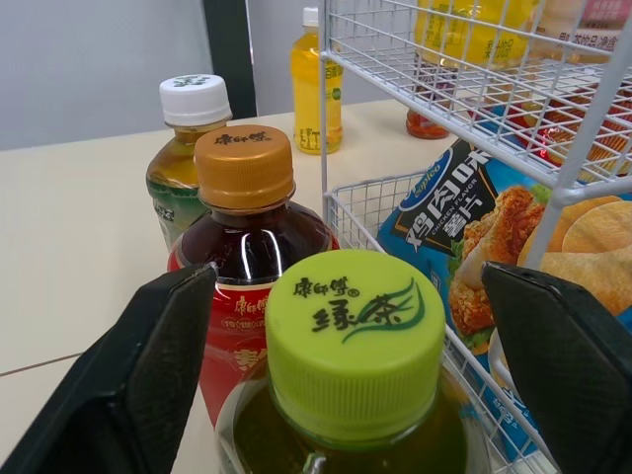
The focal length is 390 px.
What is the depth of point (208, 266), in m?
0.09
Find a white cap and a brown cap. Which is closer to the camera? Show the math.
White cap: pixel (194, 99), depth ≈ 16.7 cm
Brown cap: pixel (242, 160), depth ≈ 11.2 cm
Compare the depths: 11.2 < 16.7
Answer: brown cap
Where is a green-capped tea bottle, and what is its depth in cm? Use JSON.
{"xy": [352, 394], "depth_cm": 6.1}
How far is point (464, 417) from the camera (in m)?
0.08
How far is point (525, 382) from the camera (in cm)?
8.1
